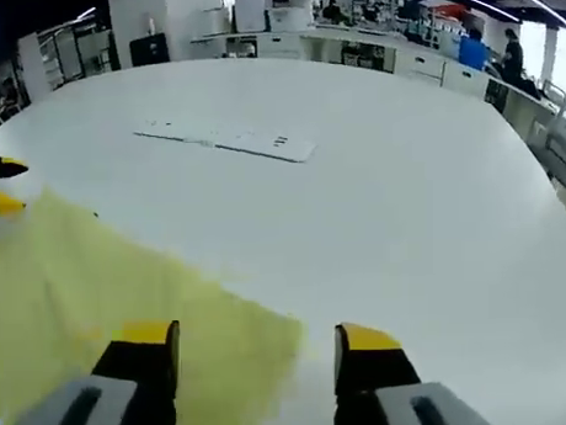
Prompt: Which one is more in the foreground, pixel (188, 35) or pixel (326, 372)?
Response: Pixel (326, 372)

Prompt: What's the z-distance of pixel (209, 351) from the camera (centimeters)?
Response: 13.6 cm

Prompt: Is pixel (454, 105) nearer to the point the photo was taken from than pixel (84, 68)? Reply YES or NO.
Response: YES

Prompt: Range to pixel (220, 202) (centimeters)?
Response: 24.2 cm

